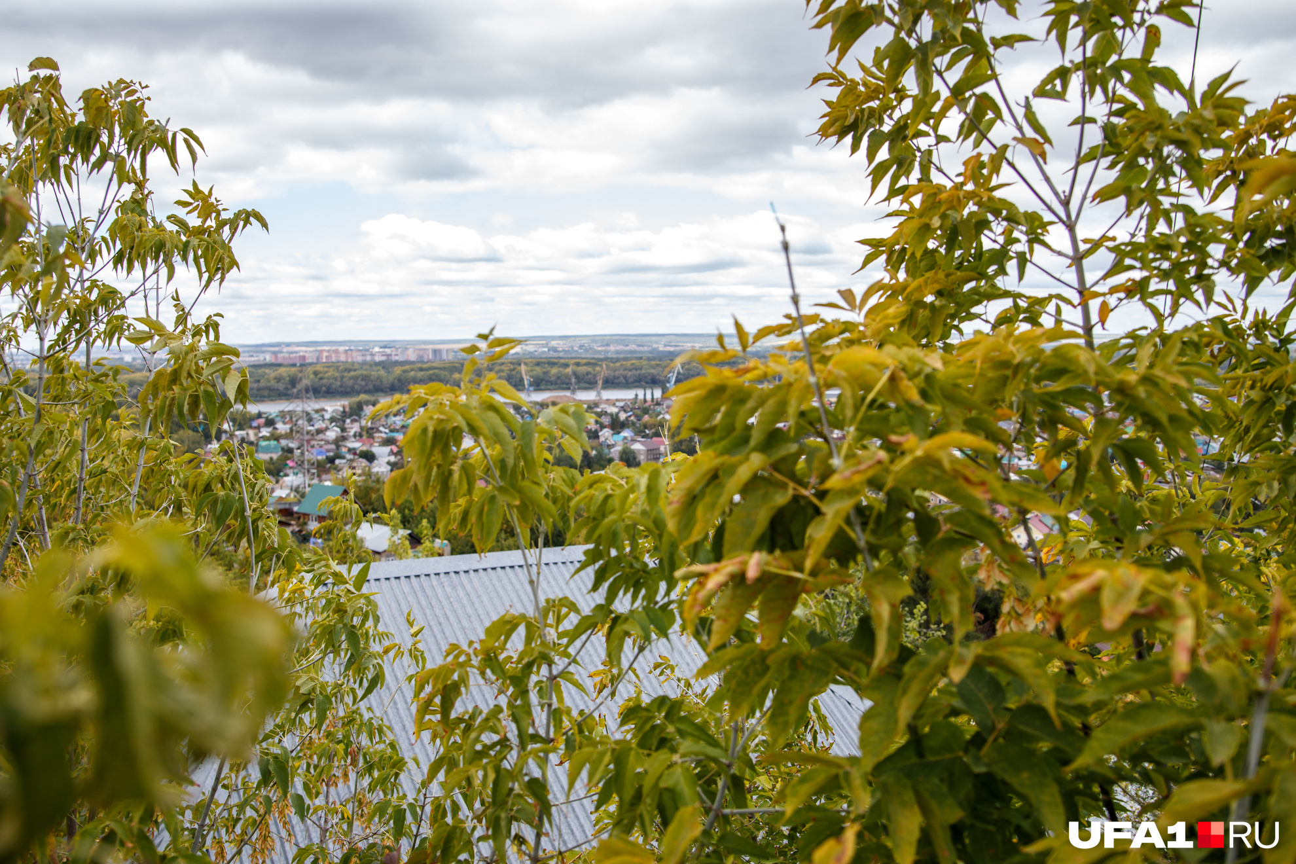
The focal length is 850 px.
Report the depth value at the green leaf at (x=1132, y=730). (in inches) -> Approximately 23.5 in
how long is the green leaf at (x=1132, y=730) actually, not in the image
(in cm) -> Approximately 9.0 cm
